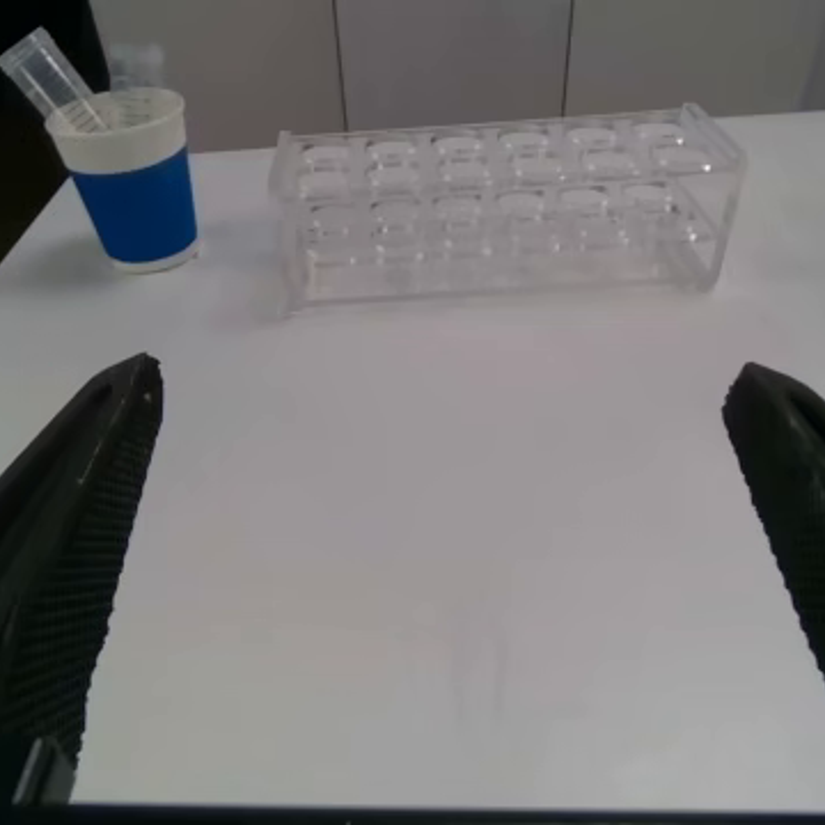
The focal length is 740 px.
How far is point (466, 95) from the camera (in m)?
1.325
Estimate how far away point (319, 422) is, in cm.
34.3
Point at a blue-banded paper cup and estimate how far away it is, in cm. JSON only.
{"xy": [124, 161], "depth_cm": 40.7}
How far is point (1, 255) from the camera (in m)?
2.146
